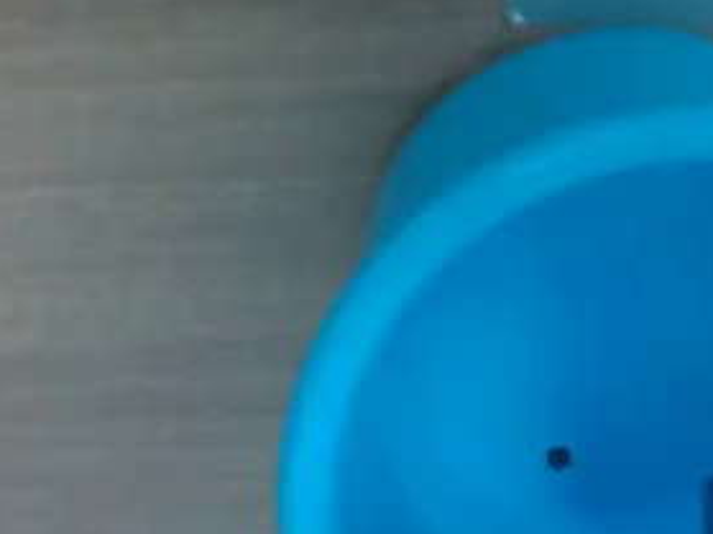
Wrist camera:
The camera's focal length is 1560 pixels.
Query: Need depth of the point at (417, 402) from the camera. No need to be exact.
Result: 0.26 m.
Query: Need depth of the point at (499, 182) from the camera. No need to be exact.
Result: 0.17 m.
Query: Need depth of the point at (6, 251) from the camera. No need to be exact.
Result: 0.26 m.
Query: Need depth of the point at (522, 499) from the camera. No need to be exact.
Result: 0.26 m.
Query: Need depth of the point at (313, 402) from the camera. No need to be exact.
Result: 0.19 m.
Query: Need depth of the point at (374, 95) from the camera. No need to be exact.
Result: 0.25 m.
